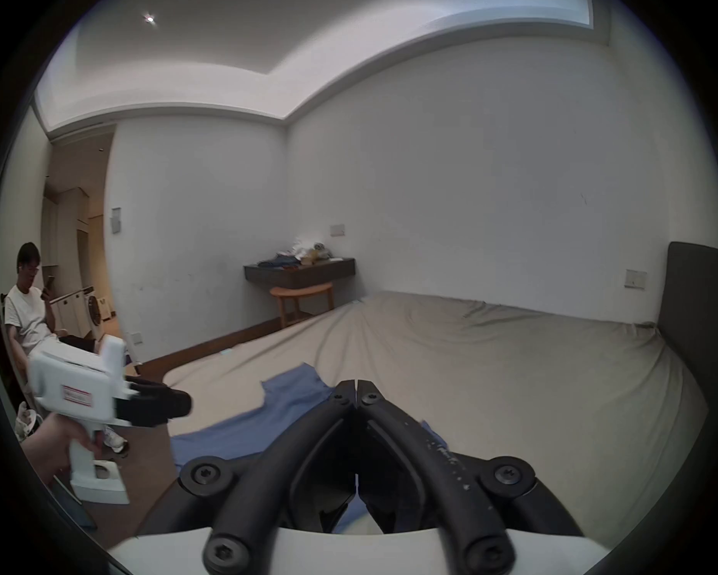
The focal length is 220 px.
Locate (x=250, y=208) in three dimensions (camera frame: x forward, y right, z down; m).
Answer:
(1.927, -1.092, -0.792)

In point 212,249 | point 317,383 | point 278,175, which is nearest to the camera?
point 317,383

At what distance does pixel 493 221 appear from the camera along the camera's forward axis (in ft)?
3.44

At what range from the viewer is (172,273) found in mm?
1449

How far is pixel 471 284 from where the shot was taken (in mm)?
1216

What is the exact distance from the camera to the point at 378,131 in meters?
1.38

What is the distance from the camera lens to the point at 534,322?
842 mm

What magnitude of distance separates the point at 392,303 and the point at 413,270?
30.5cm

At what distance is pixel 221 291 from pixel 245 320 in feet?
1.28

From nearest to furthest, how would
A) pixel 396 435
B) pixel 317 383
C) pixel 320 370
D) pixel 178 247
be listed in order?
pixel 396 435
pixel 317 383
pixel 320 370
pixel 178 247

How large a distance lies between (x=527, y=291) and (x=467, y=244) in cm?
45.5

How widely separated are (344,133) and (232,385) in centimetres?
193.4

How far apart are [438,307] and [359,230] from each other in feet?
2.89

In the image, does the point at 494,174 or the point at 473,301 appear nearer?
the point at 494,174

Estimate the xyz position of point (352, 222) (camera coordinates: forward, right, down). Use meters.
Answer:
(1.729, -0.057, -0.532)

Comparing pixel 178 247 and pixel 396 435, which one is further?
pixel 178 247

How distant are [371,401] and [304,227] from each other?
222.5cm

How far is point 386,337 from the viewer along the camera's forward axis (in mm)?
898

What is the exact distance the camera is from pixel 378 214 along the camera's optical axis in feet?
5.08

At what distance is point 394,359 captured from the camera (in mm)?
734

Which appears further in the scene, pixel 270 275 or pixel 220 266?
pixel 220 266

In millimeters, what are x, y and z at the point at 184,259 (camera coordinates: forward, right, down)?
(1519, -1542, -243)

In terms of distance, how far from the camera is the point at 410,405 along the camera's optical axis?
50.7 cm
